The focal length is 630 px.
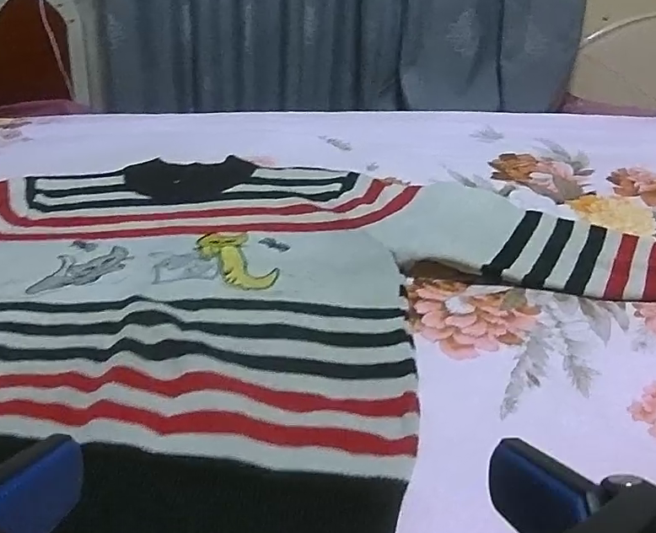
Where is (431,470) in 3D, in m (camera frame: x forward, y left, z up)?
(0.359, -0.063, -0.122)

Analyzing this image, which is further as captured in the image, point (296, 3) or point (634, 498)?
point (296, 3)

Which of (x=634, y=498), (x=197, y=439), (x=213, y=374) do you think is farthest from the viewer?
(x=213, y=374)

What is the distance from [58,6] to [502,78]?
57.26 inches

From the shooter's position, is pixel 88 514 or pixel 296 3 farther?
pixel 296 3

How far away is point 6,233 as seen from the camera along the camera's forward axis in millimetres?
604

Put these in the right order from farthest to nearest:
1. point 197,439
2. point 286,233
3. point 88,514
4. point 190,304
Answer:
point 286,233 → point 190,304 → point 197,439 → point 88,514

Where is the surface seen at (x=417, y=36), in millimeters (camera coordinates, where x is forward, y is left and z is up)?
(1814, -279, 703)

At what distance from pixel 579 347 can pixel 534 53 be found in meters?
1.590

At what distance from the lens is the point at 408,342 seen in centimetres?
46.6

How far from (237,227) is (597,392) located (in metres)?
0.376

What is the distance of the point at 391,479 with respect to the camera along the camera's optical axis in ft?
1.153

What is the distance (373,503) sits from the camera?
33.4 cm

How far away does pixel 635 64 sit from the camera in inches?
76.07

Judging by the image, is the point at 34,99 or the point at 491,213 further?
the point at 34,99

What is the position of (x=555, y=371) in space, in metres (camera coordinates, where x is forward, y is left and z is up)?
(0.444, -0.172, -0.077)

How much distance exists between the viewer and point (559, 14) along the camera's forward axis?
1754mm

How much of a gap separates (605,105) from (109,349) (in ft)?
6.552

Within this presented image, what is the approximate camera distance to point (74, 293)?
1.685 feet

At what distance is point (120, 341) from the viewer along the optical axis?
44.6 cm

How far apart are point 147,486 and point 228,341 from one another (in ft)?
0.466

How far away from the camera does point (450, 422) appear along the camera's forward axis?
1.300 feet

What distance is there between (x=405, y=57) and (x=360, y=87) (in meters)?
0.182
